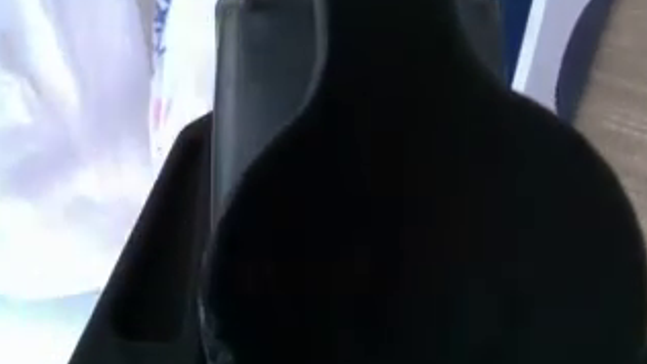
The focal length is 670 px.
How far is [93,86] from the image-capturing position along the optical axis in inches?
11.85

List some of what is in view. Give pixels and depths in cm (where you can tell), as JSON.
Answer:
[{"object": "dark box", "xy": [265, 62]}, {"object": "bag", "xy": [7, 50], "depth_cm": 26.7}]

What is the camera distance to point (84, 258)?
0.977 ft

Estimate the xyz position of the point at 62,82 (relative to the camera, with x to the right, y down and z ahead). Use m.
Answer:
(-0.117, -0.045, 0.288)

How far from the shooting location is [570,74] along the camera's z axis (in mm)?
228

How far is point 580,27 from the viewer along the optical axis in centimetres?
22.0

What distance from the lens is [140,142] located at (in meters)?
0.325

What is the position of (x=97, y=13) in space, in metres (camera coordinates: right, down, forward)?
(-0.104, -0.078, 0.297)

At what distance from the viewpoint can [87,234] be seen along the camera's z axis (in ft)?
1.004

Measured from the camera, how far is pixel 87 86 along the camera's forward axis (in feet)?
0.978

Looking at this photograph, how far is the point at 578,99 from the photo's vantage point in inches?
9.39
